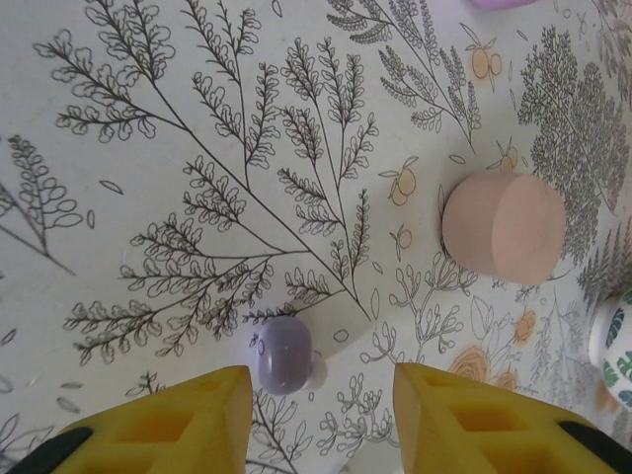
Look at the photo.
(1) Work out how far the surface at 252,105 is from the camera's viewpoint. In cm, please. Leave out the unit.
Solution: 9.8
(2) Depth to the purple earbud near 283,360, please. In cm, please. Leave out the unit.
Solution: 10.7
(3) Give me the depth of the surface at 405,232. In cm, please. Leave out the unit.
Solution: 14.0
